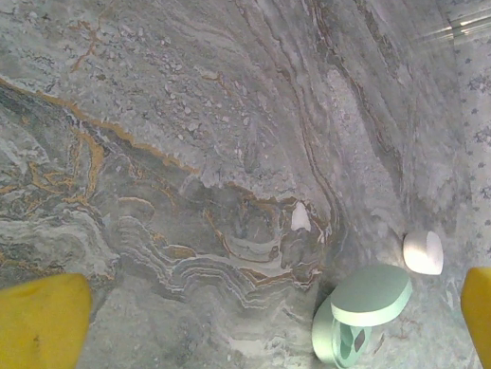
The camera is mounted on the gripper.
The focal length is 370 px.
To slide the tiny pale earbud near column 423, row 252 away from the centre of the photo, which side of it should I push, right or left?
left

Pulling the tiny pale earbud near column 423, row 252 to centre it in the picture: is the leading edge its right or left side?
left

